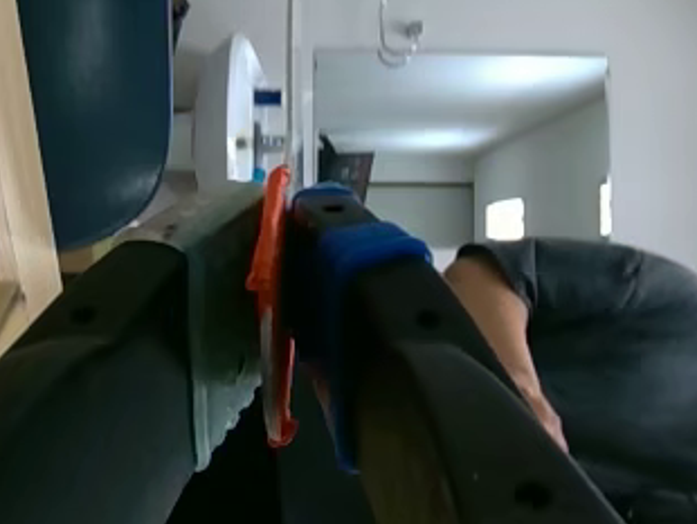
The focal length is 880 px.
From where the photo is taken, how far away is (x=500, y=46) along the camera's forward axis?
2909 mm

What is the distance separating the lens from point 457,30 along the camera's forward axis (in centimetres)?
291.1

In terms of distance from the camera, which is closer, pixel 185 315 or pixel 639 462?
pixel 185 315

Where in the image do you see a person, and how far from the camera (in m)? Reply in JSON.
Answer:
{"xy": [646, 360], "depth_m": 1.112}

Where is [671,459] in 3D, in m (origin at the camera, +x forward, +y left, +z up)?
(1.122, -0.408, -0.249)

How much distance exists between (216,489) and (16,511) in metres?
1.058

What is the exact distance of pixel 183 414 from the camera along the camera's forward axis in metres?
0.102

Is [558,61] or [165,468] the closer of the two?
[165,468]

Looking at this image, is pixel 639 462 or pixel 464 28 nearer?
pixel 639 462

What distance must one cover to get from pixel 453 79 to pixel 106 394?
3069 millimetres

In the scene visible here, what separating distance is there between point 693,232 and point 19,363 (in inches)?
121.05

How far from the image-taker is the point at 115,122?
614 millimetres

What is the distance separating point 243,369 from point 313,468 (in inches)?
36.92

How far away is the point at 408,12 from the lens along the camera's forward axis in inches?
114.54

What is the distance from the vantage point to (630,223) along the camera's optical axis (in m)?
2.926

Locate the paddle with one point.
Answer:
(291,55)

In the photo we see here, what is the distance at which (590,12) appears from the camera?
114.12 inches

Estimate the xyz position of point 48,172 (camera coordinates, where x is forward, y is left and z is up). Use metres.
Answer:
(0.598, 0.204, 0.062)

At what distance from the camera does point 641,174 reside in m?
2.920
